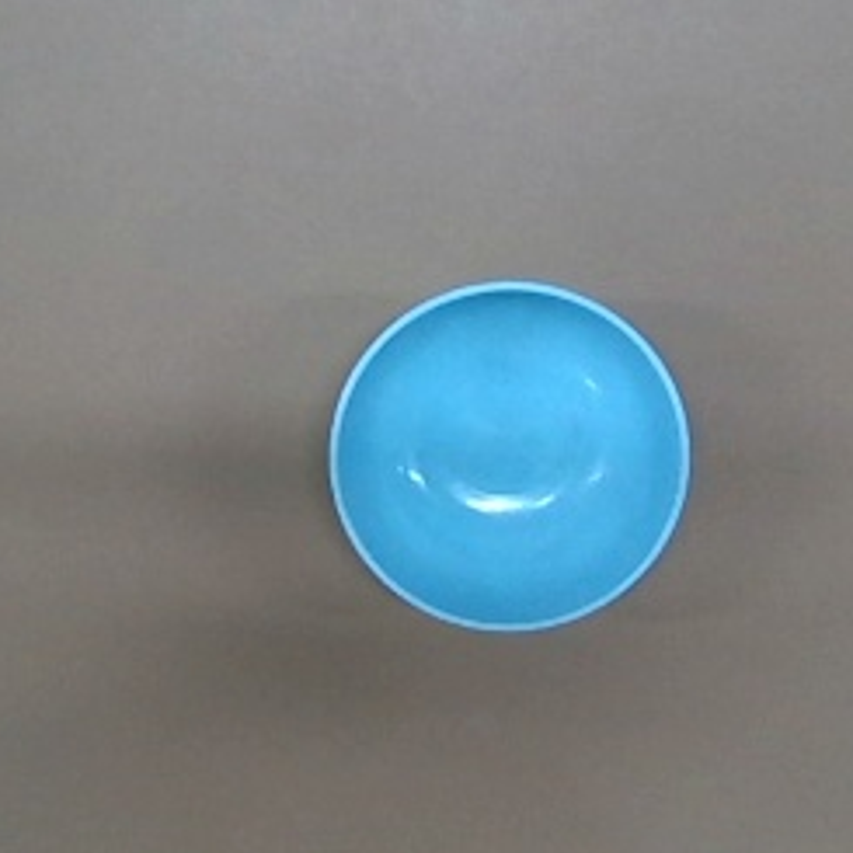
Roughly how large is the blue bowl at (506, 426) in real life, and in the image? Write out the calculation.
Real size ≈ 14.0 cm
Opposite edges: (332, 456), (687, 456)
Size in the image = 687 - 332 = 355 px
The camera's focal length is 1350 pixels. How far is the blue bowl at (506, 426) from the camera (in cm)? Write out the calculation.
Depth = focal length * real size / size in the image = 1350 * 14.0 / 355 = 53.2 cm
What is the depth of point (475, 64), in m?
0.532
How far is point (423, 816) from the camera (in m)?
0.591
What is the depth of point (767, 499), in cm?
56.4
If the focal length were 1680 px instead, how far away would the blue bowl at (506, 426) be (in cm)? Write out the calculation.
Depth = focal length * real size / size in the image = 1680 * 14.0 / 355 = 66.3 cm
